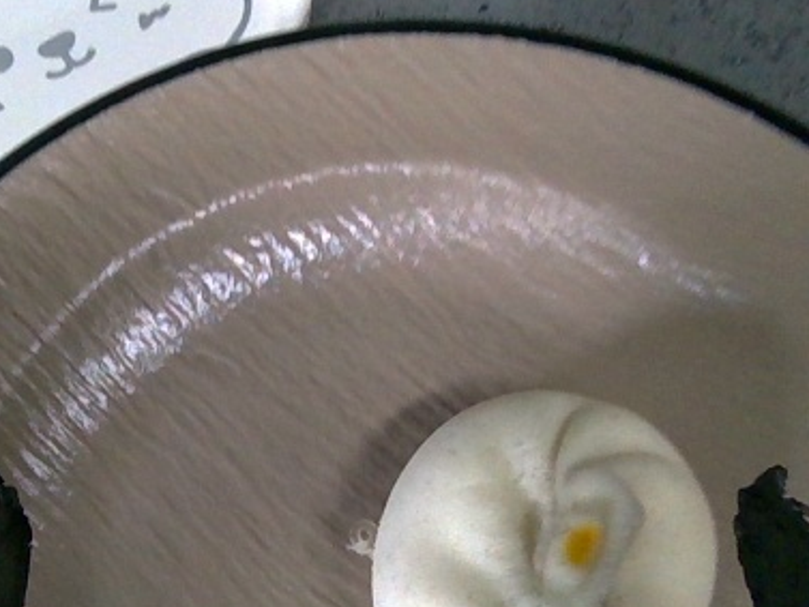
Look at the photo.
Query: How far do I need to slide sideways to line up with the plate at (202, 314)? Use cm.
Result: Left by 2.8 centimeters.
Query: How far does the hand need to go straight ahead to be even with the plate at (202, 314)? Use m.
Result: 0.079 meters.
